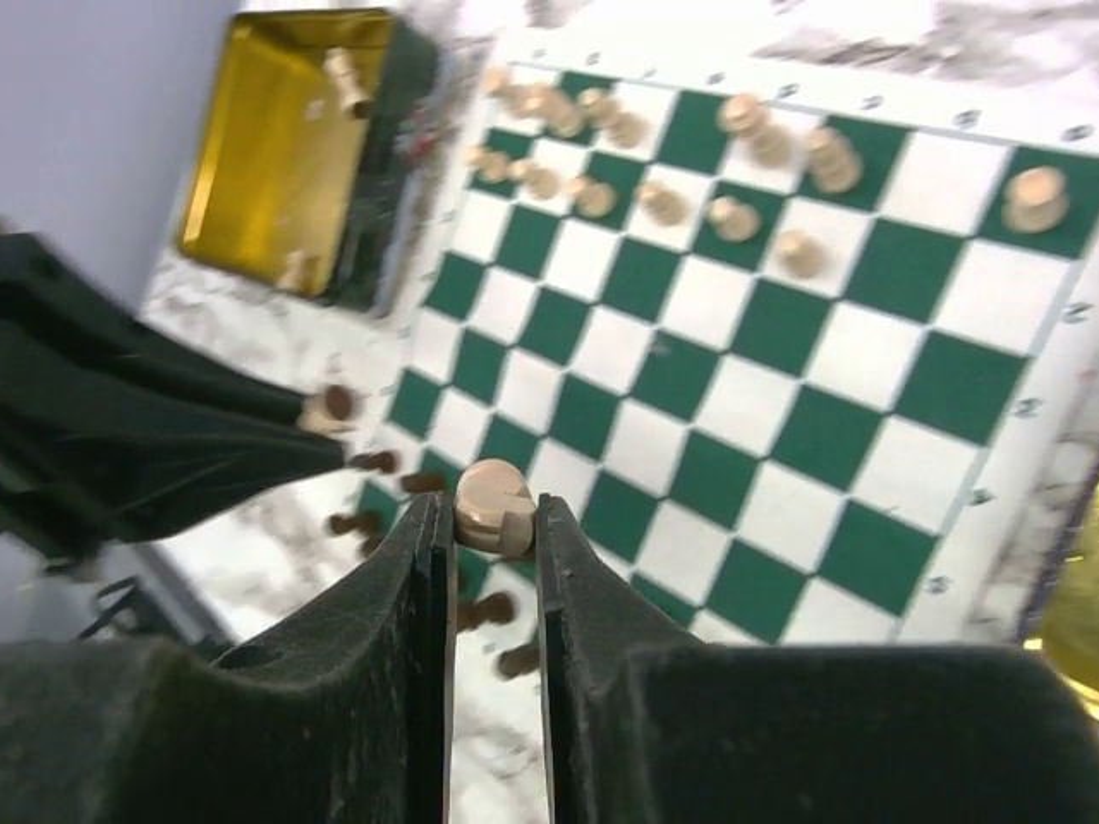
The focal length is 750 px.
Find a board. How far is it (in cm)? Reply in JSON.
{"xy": [785, 430], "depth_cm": 32.1}
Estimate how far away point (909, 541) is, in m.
0.29
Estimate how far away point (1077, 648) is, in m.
0.26
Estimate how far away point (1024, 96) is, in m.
0.28
